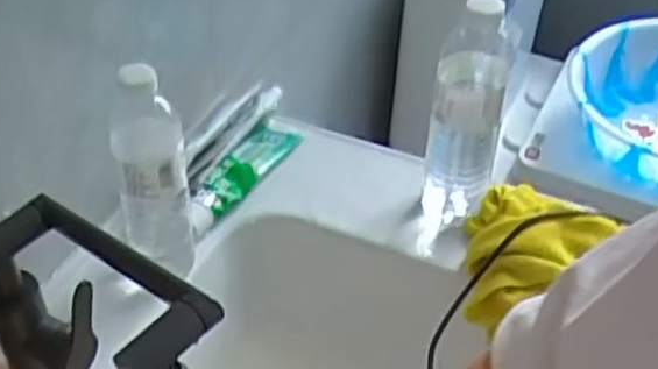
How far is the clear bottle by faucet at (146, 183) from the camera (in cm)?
74.7
